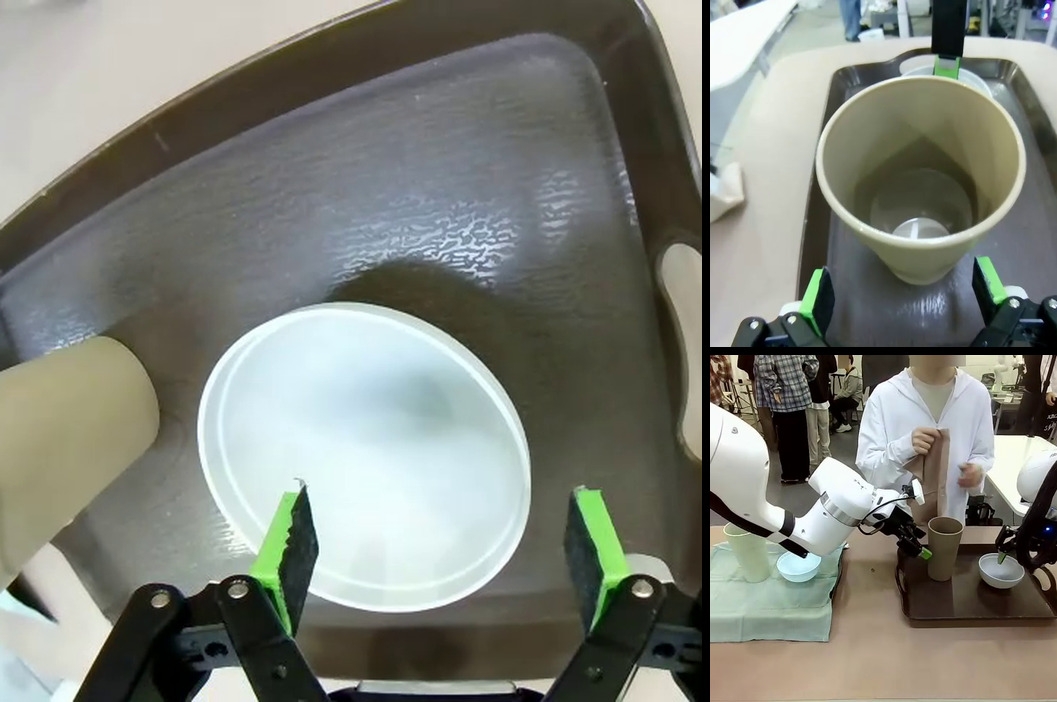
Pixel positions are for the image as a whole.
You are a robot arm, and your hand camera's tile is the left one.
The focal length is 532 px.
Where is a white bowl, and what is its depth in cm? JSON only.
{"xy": [361, 455], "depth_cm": 21.5}
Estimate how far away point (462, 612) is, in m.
0.248
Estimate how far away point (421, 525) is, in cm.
20.6
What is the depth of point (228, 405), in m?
0.177
